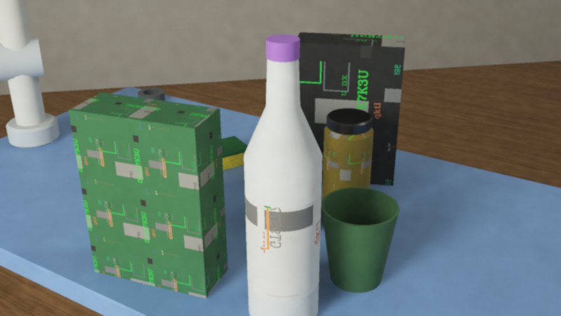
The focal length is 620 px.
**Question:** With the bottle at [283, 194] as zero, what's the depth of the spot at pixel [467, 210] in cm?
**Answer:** Approximately 29.2 cm

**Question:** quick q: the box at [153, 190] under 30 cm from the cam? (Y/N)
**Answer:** N

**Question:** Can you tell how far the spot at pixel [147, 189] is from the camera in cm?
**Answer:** Approximately 66.1 cm

